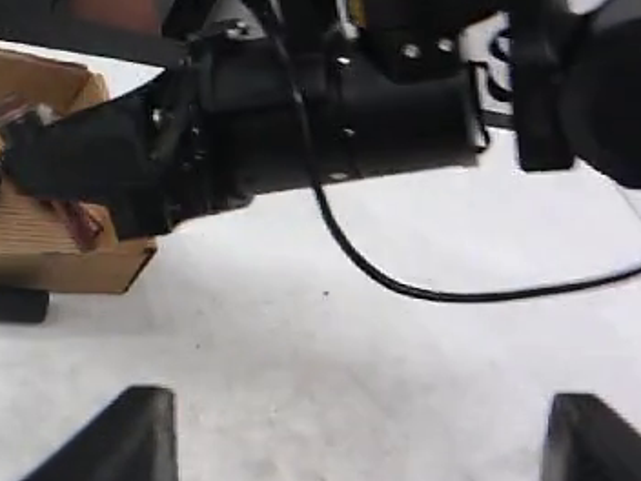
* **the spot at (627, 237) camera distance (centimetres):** 90.0
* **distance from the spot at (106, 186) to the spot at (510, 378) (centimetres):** 38.6
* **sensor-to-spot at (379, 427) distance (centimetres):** 55.2
